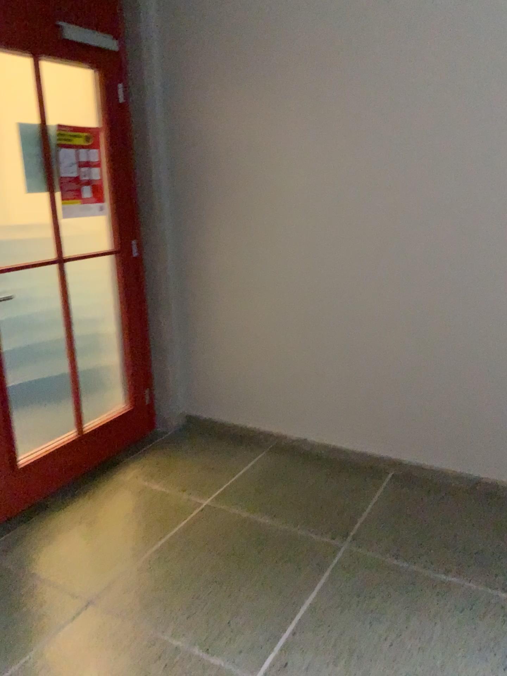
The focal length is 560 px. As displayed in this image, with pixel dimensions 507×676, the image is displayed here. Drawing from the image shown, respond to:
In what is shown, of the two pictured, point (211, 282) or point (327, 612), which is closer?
point (327, 612)

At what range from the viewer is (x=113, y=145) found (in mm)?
2877

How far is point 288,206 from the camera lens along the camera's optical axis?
2826 millimetres

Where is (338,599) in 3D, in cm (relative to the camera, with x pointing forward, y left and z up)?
(196, -30, -94)

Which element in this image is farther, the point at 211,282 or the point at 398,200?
the point at 211,282

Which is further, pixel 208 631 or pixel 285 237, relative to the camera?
pixel 285 237

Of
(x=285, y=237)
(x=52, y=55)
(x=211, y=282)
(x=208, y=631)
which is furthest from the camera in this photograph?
(x=211, y=282)

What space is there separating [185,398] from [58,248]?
130 centimetres

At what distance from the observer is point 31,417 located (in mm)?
2564

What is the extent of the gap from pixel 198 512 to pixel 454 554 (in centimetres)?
108

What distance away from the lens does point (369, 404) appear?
9.39 feet

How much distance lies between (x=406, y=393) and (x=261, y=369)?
0.81m

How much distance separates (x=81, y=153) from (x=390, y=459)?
2.14 m

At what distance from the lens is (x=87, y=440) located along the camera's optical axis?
2.89m

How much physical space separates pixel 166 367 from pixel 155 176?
1.10 meters

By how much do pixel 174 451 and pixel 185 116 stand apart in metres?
1.82

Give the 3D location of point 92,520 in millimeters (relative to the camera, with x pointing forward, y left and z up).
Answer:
(2461, 700, -830)

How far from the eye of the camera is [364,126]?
2.54 metres

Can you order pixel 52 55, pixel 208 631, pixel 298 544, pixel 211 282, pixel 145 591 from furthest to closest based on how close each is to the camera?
pixel 211 282 → pixel 52 55 → pixel 298 544 → pixel 145 591 → pixel 208 631

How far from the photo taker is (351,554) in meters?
2.18

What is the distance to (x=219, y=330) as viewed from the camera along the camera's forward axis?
323cm

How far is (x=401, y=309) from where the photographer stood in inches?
105

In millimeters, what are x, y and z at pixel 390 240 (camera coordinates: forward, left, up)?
(2607, -641, 418)
